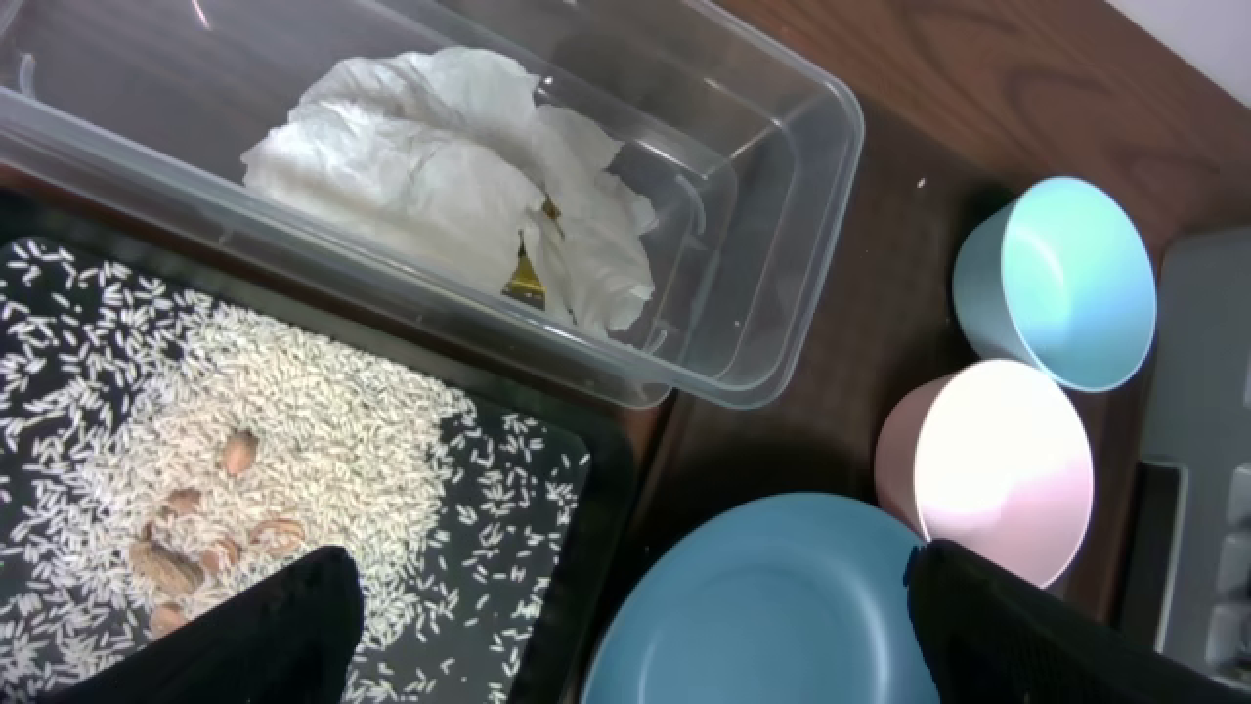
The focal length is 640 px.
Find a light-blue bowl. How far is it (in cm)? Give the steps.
Location: (1052, 282)
Endpoints: (964, 245), (1156, 312)
Apparent size = √((1156 - 964)² + (312 - 245)²) = 203 px
Actual size ≈ 11.2 cm
Distance from the camera = focal length × actual size / apparent size = 640 × 11.2 / 203 = 35.3 cm
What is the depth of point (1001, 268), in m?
0.338
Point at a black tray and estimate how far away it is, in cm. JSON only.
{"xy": [554, 654], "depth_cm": 28.7}
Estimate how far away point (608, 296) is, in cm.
27.1
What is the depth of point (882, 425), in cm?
35.4
